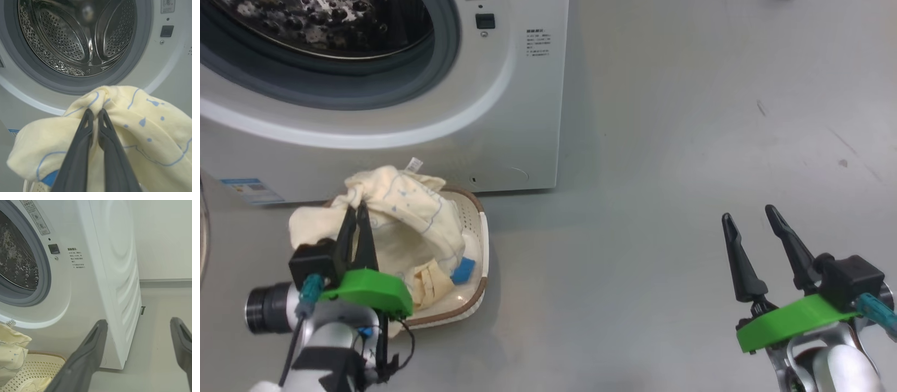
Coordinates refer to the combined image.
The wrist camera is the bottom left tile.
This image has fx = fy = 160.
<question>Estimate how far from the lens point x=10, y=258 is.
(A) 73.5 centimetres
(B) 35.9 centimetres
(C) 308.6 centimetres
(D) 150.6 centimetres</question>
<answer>(A) 73.5 centimetres</answer>
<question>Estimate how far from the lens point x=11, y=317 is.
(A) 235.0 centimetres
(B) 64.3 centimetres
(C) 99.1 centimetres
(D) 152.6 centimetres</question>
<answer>(B) 64.3 centimetres</answer>
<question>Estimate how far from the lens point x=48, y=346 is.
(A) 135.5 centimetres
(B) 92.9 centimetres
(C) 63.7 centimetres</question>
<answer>(C) 63.7 centimetres</answer>
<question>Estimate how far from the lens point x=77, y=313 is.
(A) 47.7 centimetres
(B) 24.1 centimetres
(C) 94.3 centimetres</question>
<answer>(A) 47.7 centimetres</answer>
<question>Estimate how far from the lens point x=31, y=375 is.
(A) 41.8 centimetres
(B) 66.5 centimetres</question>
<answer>(B) 66.5 centimetres</answer>
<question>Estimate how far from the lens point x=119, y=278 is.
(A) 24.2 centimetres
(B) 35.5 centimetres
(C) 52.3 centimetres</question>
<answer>(C) 52.3 centimetres</answer>
